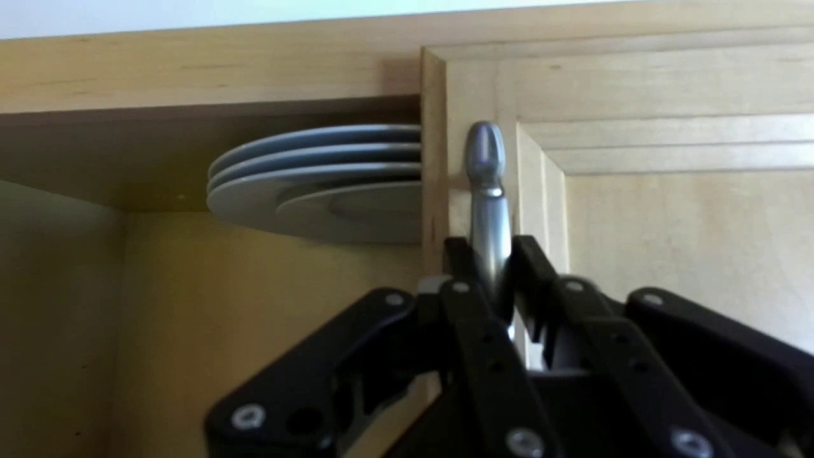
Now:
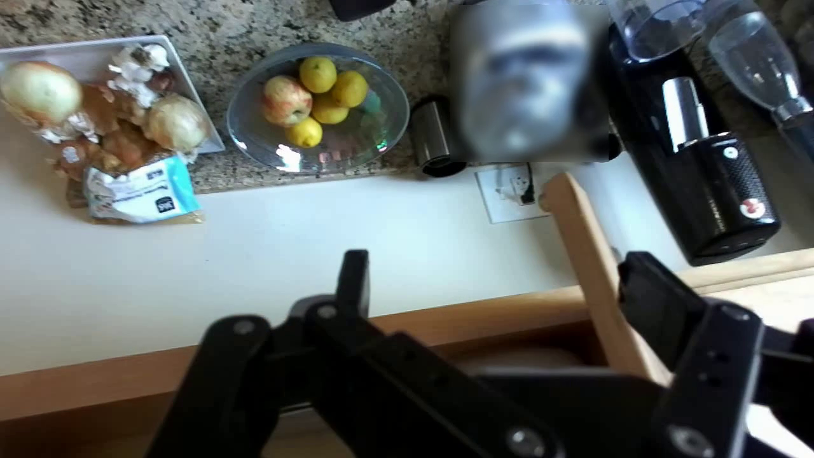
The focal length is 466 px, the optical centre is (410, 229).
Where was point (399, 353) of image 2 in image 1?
on the gripper
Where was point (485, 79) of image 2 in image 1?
out of view
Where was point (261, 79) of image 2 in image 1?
out of view
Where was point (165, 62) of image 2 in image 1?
out of view
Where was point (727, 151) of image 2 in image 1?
out of view
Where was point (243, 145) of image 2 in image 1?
out of view
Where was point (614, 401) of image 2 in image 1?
on the gripper
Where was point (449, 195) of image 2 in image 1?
out of view
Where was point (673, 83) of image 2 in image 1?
out of view
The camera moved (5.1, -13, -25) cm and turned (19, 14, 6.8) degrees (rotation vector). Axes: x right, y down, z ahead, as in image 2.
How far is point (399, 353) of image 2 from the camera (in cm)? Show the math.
In image 1: it moves with the camera, so can't triangulate
Depth ≈ 9.3 cm
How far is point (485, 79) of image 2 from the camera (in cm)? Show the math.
In image 1: out of view, so can't triangulate
Depth ≈ 70.5 cm
